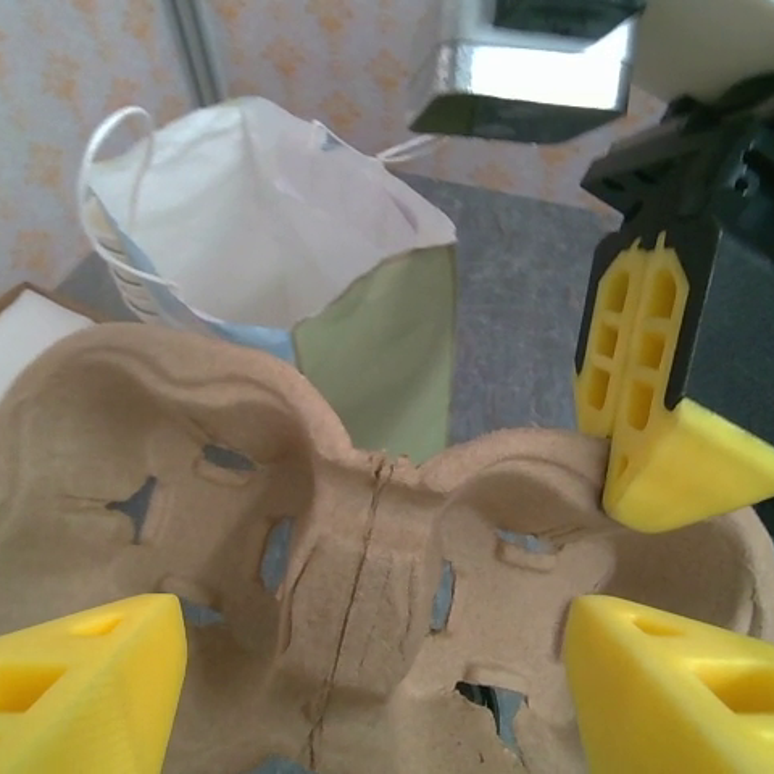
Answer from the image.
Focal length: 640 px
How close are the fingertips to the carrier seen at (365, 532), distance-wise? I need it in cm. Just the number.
4.8
